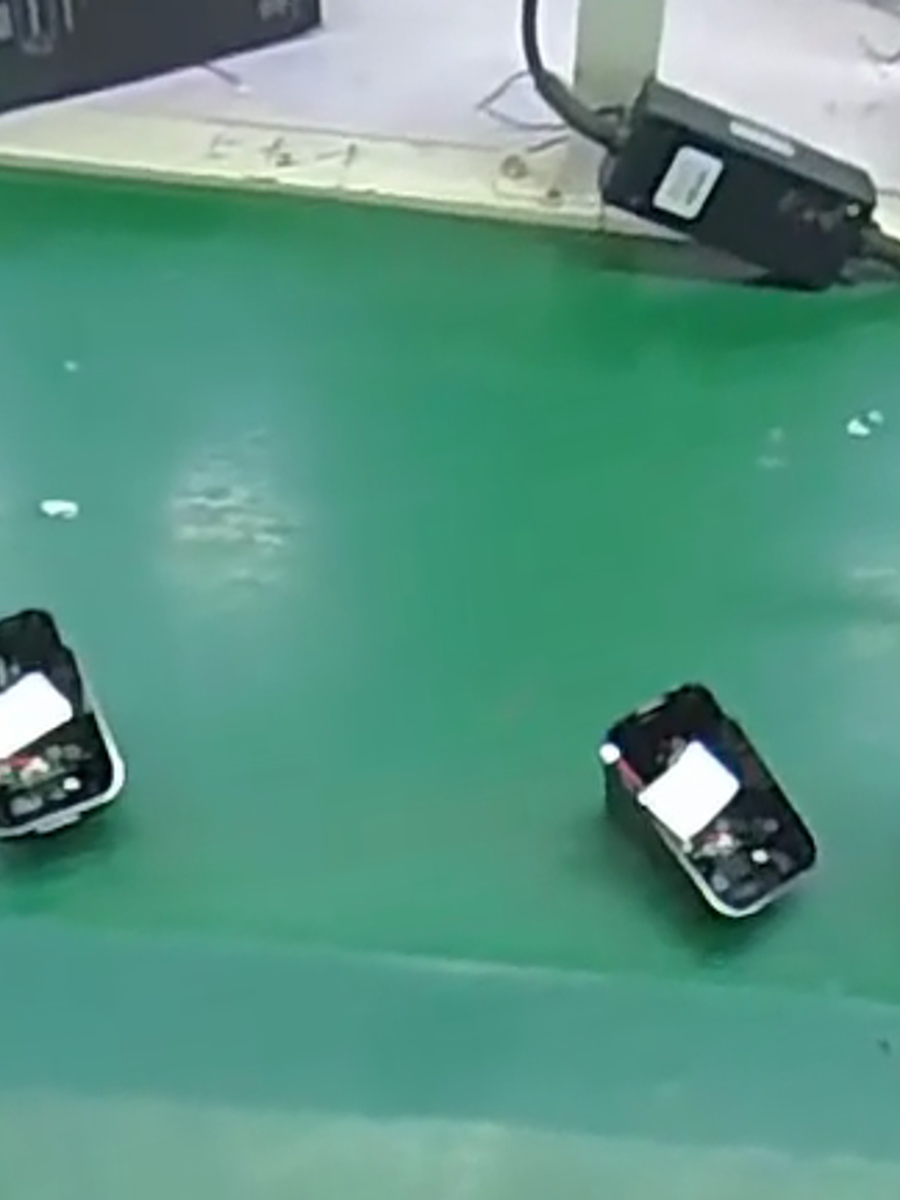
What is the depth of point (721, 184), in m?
0.694
